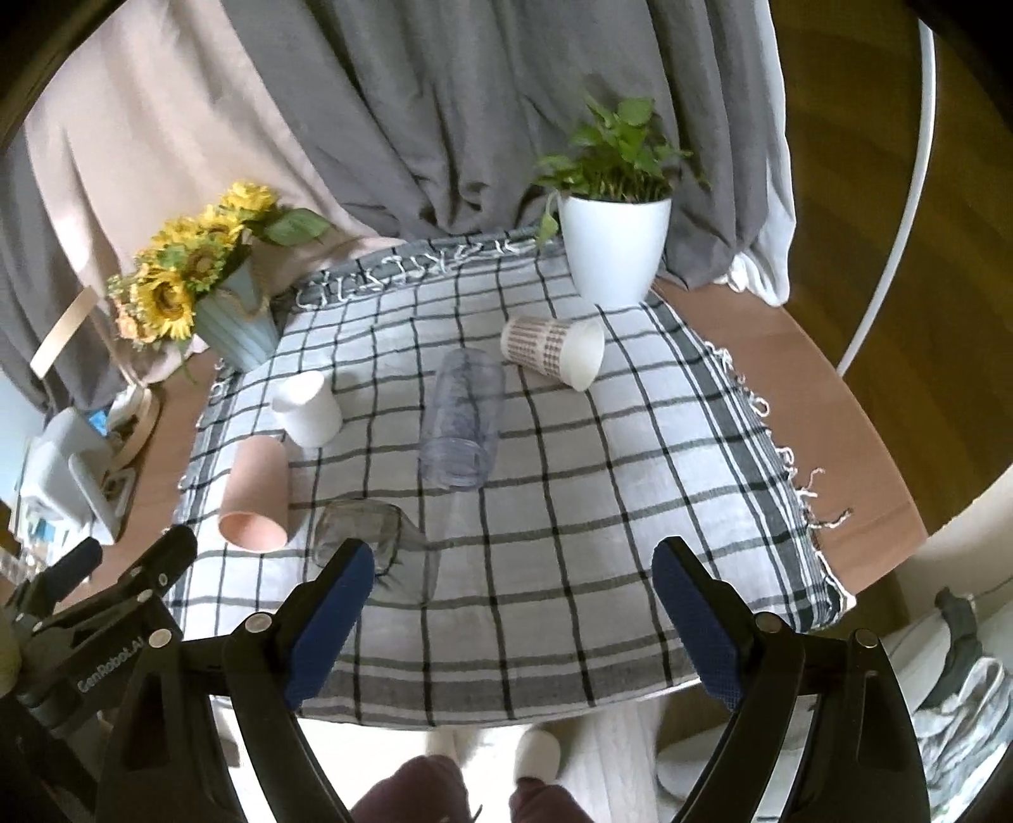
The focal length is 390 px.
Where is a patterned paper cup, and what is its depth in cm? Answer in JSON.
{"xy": [561, 349], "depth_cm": 36.8}
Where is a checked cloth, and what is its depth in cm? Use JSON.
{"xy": [543, 618], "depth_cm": 27.7}
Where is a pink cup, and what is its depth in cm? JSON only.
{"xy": [254, 501], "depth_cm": 29.7}
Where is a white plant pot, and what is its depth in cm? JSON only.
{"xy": [613, 241], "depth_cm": 40.1}
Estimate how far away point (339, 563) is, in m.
0.093
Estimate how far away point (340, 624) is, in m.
0.082
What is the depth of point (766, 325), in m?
0.454
